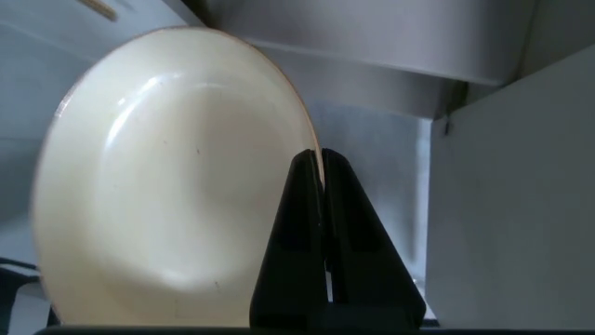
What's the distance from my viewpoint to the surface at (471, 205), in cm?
46.2 cm
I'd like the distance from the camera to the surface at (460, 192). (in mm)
509 mm
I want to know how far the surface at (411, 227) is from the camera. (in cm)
80.8 cm
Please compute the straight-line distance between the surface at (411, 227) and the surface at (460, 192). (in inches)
12.8 in
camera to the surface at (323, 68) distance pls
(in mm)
672 mm
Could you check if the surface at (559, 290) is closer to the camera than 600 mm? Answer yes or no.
yes
